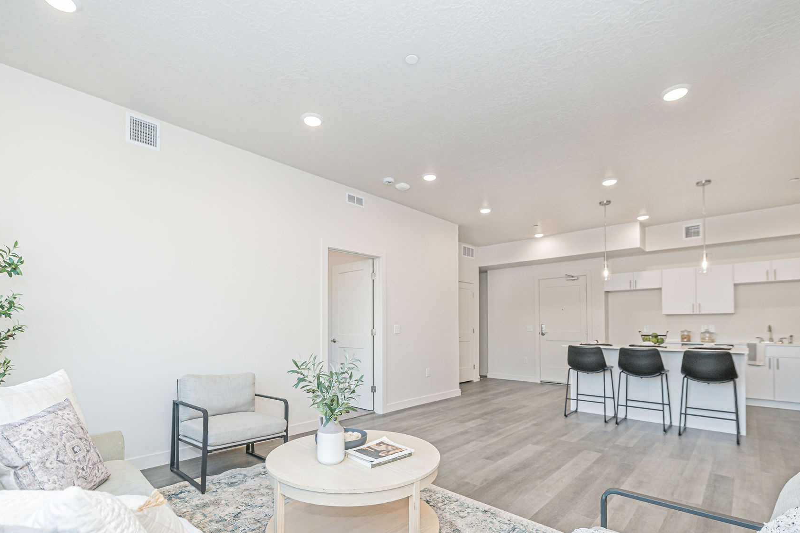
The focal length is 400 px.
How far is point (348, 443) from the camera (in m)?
2.238
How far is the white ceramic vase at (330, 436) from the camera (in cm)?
201.4
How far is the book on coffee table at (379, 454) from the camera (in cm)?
208.2
